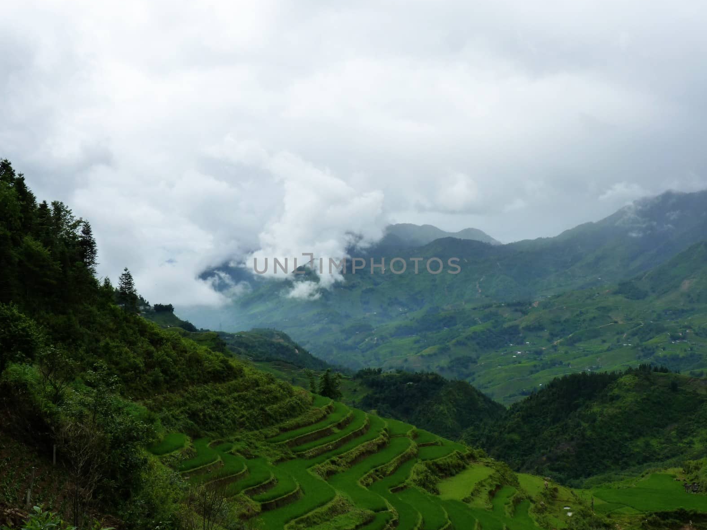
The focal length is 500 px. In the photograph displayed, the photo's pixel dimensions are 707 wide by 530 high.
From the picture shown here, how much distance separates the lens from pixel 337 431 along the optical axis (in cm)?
4890

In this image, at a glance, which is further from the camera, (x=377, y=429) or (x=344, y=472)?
(x=377, y=429)

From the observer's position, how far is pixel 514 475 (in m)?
61.8

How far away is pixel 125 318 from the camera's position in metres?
43.6

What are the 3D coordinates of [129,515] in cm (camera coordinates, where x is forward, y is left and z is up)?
(1930, 869, -974)

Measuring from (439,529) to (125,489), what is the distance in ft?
72.8

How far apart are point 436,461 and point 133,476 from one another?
37.0 metres

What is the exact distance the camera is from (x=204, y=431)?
37.9 metres

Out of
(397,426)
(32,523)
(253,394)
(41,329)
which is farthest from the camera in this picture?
(397,426)

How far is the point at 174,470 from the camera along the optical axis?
91.8ft

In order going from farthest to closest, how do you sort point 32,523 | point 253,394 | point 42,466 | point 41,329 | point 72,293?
point 253,394 → point 72,293 → point 41,329 → point 42,466 → point 32,523

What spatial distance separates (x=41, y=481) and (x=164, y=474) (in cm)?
507

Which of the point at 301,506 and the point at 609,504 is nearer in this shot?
the point at 301,506

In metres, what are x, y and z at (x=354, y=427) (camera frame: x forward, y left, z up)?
(50.89, -0.15, -16.68)

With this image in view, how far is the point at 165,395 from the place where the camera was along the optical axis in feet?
127

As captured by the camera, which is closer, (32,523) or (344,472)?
(32,523)

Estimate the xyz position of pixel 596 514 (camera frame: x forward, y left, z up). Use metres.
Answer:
(54.09, -26.59, -27.27)

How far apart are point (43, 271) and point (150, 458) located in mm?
18801

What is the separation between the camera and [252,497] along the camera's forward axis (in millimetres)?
30194

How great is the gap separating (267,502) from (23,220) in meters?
30.2

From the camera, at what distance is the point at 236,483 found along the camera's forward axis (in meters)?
30.8

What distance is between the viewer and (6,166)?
149ft

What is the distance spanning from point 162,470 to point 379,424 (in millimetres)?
35811
